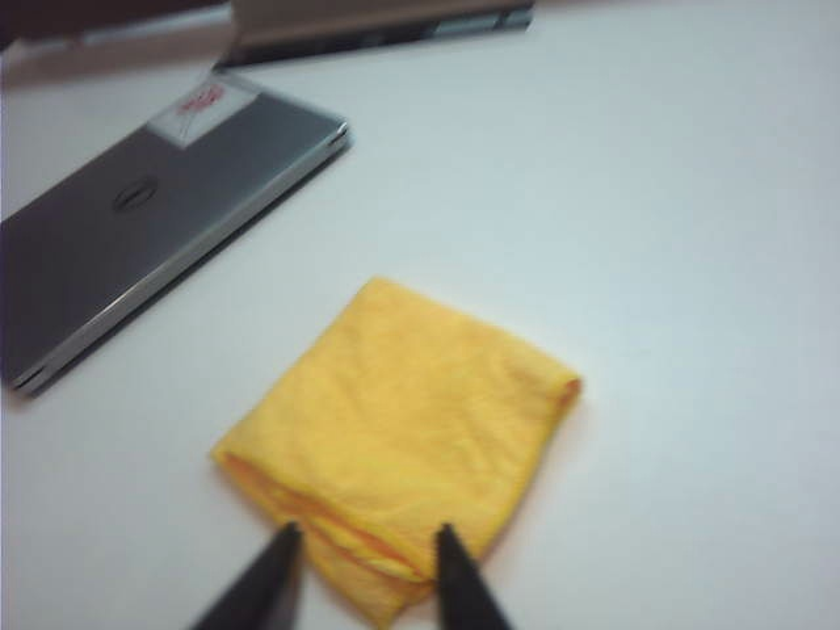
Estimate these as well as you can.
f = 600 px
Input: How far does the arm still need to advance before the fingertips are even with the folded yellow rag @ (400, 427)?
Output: 17 centimetres
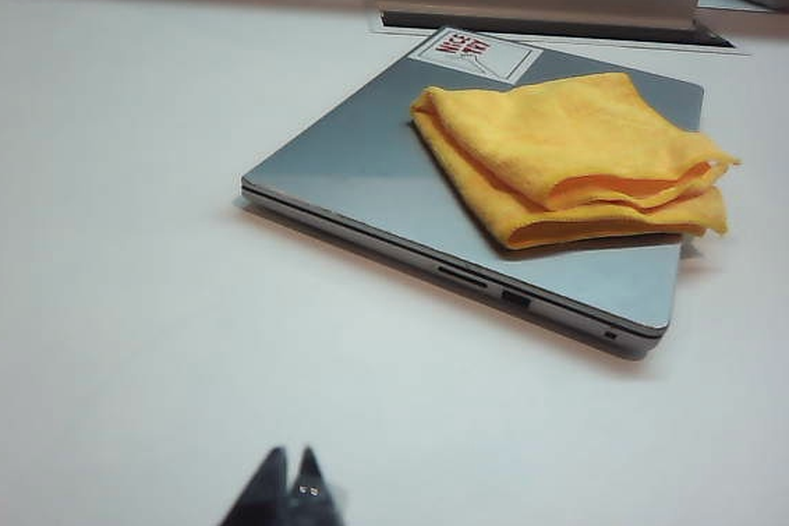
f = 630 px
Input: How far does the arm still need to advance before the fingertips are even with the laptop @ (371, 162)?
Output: 28 centimetres
